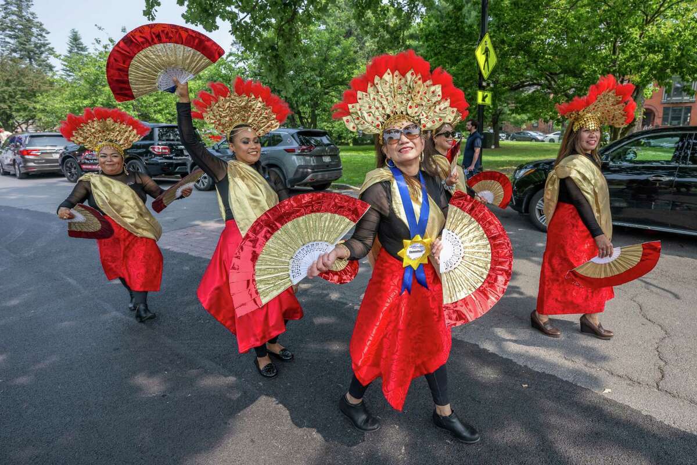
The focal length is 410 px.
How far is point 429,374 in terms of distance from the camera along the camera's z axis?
2312 mm

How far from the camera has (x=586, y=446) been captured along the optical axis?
2340 mm

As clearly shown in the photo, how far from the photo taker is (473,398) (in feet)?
9.11

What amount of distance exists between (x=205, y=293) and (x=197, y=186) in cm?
1031

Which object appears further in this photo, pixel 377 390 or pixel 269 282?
pixel 377 390

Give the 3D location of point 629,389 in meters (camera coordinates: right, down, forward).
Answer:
(1.97, 1.10, 2.85)

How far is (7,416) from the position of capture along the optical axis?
2689 mm

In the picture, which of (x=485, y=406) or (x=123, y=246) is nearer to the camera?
(x=485, y=406)

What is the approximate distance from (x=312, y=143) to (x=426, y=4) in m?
4.21

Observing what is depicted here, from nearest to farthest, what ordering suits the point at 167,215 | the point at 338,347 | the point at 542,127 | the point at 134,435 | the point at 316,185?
the point at 134,435
the point at 338,347
the point at 167,215
the point at 316,185
the point at 542,127

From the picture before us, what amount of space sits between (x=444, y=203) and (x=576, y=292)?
1.90 metres

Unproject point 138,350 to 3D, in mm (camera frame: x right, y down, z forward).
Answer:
(-1815, 1022, 3508)

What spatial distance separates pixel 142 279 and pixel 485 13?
816cm

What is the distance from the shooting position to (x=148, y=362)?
332 cm

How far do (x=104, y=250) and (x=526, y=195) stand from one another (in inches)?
257

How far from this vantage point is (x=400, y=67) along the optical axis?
6.77ft

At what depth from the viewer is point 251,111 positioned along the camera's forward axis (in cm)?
294

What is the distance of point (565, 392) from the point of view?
9.27 feet

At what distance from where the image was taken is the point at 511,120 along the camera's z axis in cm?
3734

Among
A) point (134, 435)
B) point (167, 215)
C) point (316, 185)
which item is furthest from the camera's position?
point (316, 185)

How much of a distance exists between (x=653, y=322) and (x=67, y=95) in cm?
3001

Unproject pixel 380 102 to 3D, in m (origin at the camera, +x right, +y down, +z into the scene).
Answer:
(0.17, -0.67, 2.08)

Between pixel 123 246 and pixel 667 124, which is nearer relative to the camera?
pixel 123 246
